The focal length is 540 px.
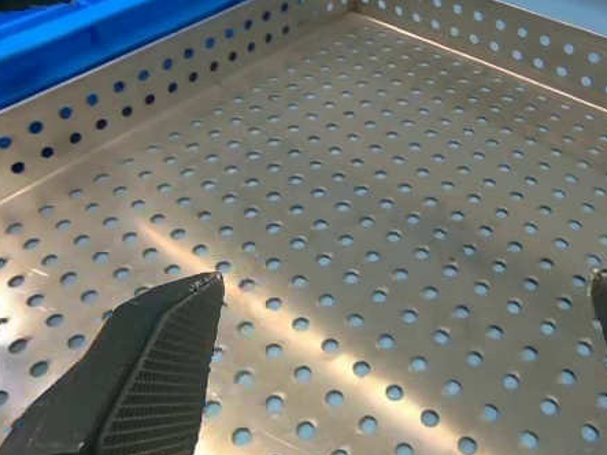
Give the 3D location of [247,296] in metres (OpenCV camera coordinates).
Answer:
(-0.024, 0.030, 0.238)

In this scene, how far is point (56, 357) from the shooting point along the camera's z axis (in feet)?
0.72

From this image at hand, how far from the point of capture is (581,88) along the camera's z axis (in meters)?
0.33

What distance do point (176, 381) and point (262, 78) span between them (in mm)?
308

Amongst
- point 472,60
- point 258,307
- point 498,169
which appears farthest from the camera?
point 472,60

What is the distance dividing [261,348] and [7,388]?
9.6cm

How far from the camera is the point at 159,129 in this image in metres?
0.33

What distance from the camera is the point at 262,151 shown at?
0.31m

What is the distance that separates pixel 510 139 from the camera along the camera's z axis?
30.8 cm

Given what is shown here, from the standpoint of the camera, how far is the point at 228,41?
1.150 feet

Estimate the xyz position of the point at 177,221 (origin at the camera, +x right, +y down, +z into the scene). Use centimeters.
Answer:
(-6.2, -0.3, 27.2)

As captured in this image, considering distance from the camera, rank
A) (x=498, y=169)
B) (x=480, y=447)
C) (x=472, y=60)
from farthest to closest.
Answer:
(x=472, y=60)
(x=498, y=169)
(x=480, y=447)

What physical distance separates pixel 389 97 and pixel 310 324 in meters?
0.18

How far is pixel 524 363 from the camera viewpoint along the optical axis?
209 millimetres

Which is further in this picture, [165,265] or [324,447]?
[165,265]

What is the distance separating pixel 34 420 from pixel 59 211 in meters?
0.24

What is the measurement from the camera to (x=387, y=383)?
0.20m

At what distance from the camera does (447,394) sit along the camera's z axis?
0.660 feet

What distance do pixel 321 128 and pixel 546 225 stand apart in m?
0.14

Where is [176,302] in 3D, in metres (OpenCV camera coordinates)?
(-0.019, 0.011, 0.082)

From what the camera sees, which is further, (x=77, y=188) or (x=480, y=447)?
(x=77, y=188)

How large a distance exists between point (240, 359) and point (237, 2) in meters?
0.25

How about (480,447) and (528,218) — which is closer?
(480,447)
